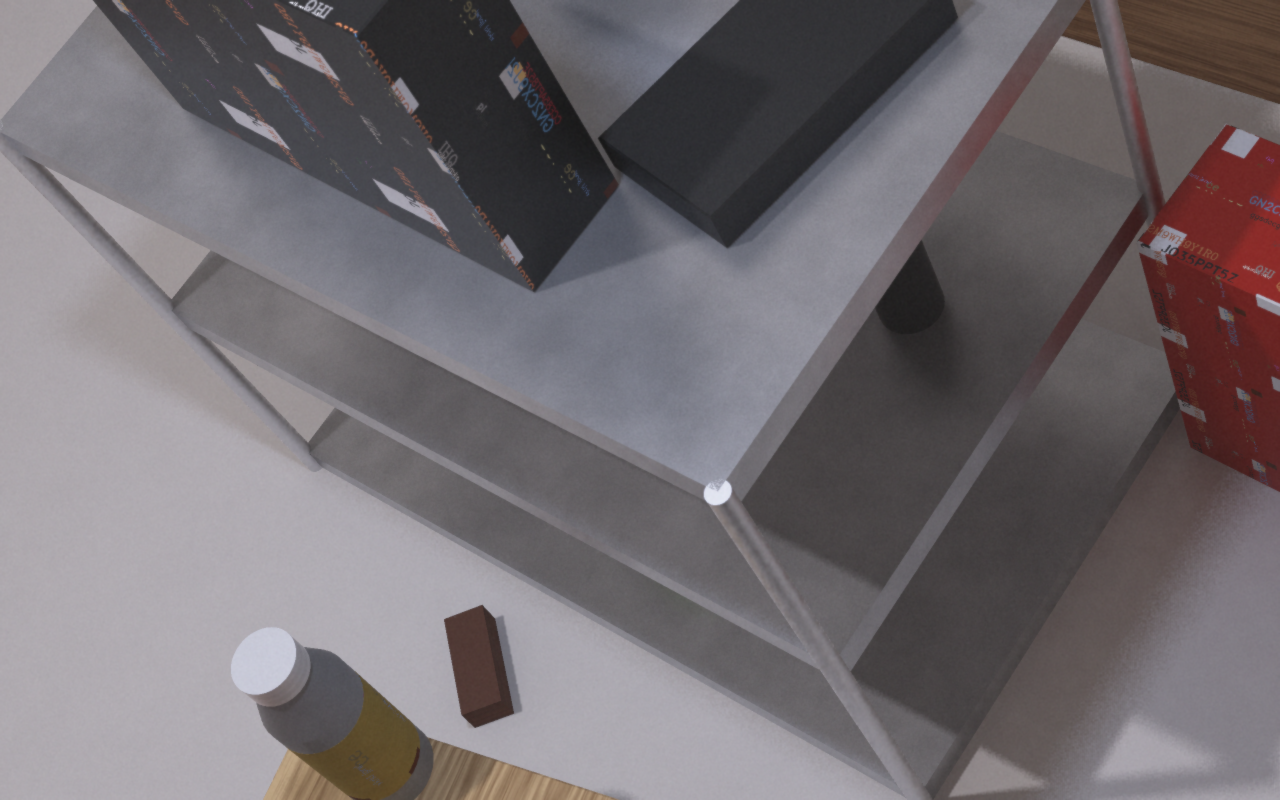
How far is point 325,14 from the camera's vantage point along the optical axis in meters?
0.711

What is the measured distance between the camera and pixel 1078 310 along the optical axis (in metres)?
0.935

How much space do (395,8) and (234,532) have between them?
23.23 inches

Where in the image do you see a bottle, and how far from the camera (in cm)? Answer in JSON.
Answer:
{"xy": [332, 718], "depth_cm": 90.3}

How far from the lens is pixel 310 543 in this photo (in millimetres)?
1218

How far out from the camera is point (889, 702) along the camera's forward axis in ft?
3.381

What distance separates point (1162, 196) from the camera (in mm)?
947

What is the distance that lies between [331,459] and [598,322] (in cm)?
44.6

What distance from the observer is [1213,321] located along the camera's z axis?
0.930 metres

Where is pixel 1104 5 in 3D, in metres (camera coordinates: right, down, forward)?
(0.181, -0.154, 0.837)

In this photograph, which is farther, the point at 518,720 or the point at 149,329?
the point at 149,329

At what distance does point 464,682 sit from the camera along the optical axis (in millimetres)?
1116

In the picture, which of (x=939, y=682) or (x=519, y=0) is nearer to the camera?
(x=519, y=0)

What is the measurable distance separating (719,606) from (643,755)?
19.4 centimetres

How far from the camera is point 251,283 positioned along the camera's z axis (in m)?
1.095

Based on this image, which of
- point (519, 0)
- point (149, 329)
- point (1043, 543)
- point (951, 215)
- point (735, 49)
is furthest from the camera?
point (149, 329)

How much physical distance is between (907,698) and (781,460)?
163 millimetres

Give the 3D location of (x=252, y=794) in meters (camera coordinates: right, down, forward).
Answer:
(-0.207, 0.210, 1.147)
